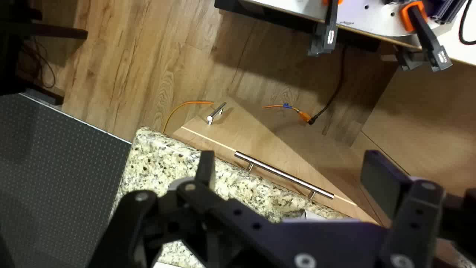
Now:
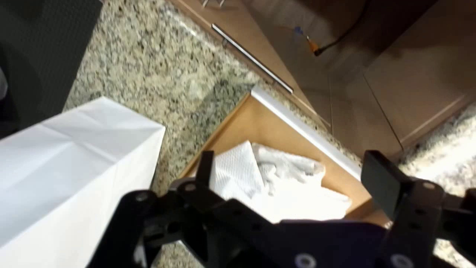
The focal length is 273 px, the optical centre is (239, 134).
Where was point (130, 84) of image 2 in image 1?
hidden
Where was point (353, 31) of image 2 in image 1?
[338, 94]
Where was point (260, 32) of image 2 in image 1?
[261, 126]
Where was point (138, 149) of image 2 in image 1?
out of view
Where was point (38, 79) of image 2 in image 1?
[33, 216]
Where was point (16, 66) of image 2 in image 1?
[8, 209]
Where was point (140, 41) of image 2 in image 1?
hidden
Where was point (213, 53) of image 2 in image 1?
[252, 188]
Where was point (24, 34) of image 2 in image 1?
[14, 175]
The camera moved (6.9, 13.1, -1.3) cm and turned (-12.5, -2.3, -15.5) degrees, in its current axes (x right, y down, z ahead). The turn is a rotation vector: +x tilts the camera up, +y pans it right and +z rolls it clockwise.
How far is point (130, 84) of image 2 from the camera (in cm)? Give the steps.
Match in image 1: hidden, so can't triangulate
Depth ≈ 52.1 cm
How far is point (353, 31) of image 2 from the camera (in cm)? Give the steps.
Match in image 1: (338, 94)
Lens distortion: small
With the camera's turn undone = (338, 94) rotated by (12.5, 2.3, 15.5) degrees = (371, 62)
Parallax in y = 62 - 31 = 31 px
Pixels from centre = 62 - 134 = -72 px
Depth = (focal length · move down - pixels from centre · move ahead) / parallax = (273 · 13.1 - (-72) · (-1.3)) / 31 = (3576.3 - 93.6) / 31 = 3482.7 / 31 = 112.3 cm
